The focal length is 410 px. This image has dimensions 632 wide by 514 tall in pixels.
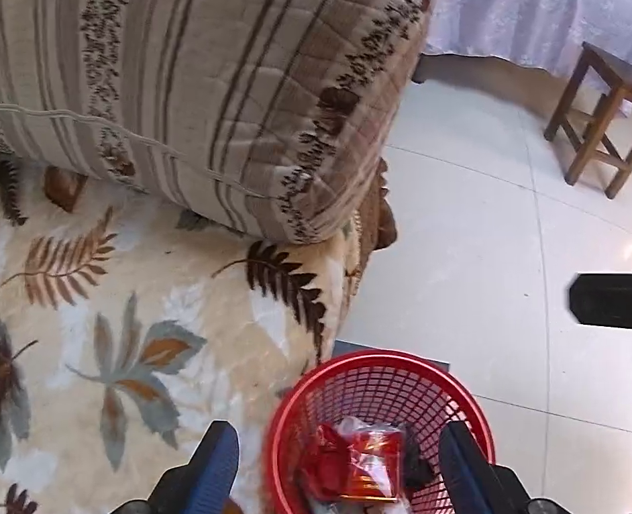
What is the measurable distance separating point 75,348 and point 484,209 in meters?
1.135

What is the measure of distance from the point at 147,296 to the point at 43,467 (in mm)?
214

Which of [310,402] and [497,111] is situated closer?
[310,402]

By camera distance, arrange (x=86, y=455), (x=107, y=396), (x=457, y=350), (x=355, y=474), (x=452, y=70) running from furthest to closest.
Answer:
(x=452, y=70) > (x=457, y=350) > (x=355, y=474) > (x=107, y=396) > (x=86, y=455)

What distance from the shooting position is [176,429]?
1.095ft

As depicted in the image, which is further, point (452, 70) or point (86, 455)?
point (452, 70)

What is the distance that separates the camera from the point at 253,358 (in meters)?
0.388

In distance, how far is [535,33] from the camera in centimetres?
135.4

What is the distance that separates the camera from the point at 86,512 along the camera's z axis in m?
0.271

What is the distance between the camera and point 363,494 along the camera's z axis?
1.241 ft

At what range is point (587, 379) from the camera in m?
0.833

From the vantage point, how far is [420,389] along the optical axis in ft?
1.306

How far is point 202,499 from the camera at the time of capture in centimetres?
8.2

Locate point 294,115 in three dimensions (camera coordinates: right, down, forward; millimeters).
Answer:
(-19, -118, 329)

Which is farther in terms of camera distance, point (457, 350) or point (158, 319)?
point (457, 350)

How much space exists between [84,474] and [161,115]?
34.2cm

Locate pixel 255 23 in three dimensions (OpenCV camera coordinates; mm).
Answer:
(-49, -187, 289)

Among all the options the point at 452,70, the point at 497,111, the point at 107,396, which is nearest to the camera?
the point at 107,396

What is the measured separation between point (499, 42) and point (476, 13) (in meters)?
0.164

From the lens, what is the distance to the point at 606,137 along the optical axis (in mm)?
1379

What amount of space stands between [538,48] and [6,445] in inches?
77.89

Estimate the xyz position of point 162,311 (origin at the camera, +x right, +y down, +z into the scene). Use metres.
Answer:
(-0.162, 0.053, 0.411)

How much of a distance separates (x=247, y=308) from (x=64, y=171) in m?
0.415
